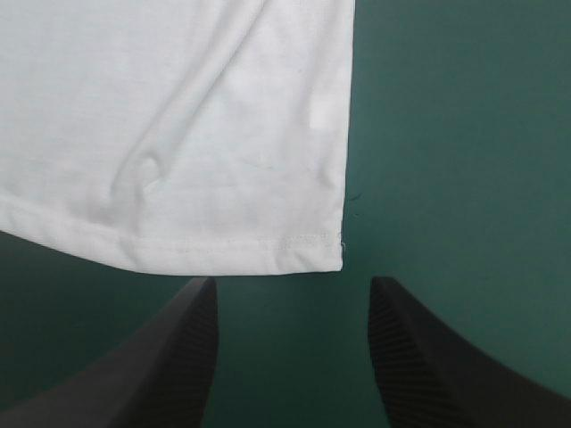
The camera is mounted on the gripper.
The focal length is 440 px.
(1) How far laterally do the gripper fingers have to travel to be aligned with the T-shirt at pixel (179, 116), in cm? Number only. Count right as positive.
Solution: -6.5
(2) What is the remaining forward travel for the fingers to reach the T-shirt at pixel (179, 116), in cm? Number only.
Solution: 16.4
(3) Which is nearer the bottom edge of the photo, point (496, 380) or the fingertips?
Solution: point (496, 380)
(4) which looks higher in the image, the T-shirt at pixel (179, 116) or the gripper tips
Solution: the T-shirt at pixel (179, 116)
